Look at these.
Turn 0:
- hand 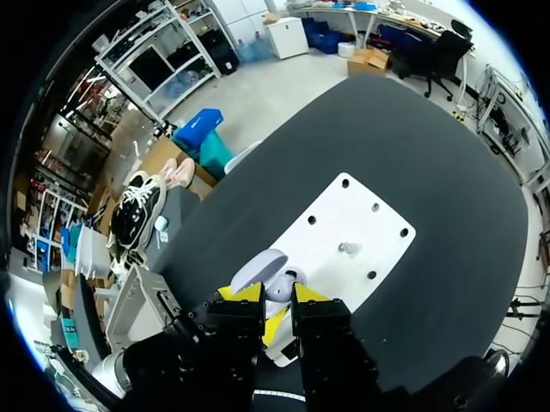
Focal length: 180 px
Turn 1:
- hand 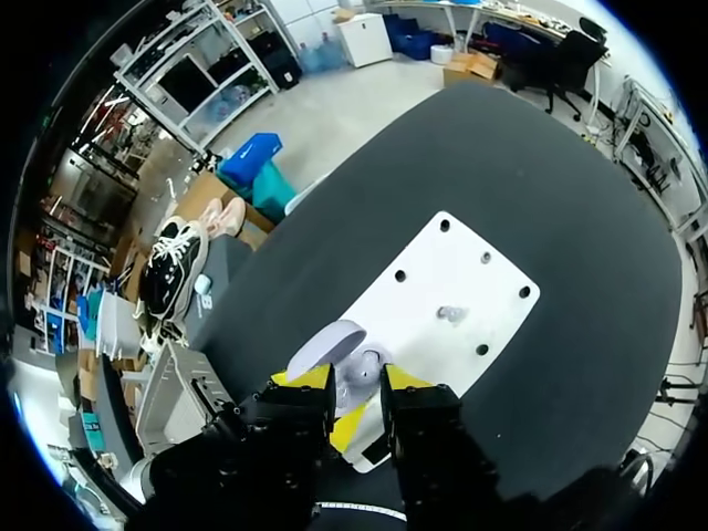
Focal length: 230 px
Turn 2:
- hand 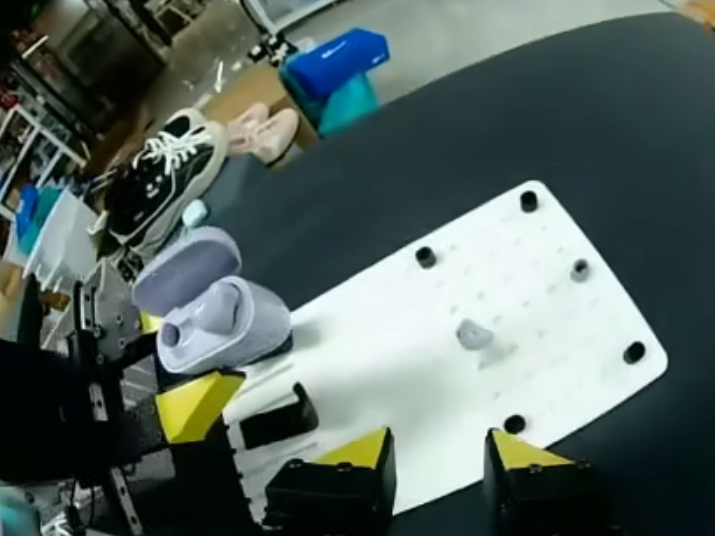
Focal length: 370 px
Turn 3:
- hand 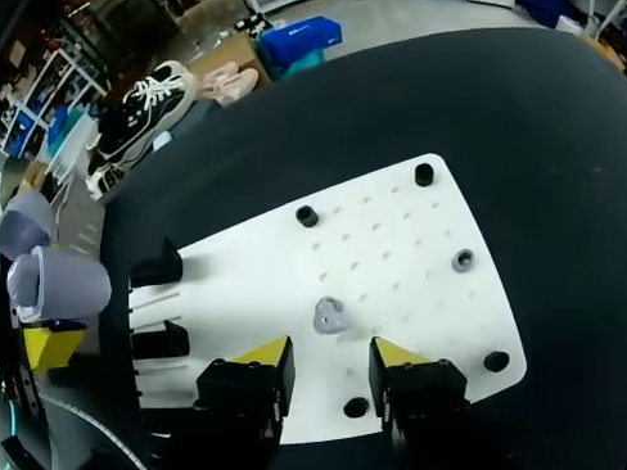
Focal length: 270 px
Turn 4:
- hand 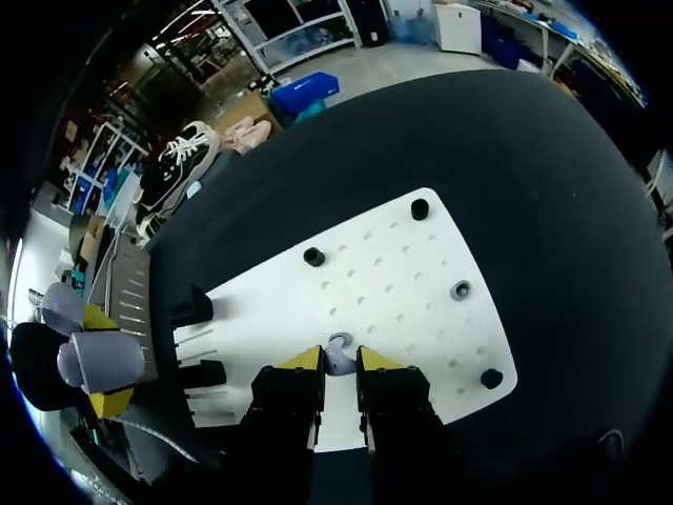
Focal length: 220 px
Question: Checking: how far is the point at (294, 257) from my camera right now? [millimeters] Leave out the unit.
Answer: 169

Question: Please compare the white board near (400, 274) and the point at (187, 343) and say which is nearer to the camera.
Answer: white board near (400, 274)

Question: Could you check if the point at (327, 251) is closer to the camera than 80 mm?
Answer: no

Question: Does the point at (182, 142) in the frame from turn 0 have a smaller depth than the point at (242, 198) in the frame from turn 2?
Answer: no

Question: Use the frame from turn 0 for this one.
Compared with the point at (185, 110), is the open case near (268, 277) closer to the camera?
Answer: yes

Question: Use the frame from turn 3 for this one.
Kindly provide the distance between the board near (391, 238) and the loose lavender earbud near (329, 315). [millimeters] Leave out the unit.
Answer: 64

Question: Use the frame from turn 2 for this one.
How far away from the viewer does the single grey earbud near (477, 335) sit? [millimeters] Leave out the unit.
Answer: 178

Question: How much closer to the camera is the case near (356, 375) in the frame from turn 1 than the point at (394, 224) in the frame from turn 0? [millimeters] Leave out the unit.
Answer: 126

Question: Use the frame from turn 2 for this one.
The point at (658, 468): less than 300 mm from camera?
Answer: yes

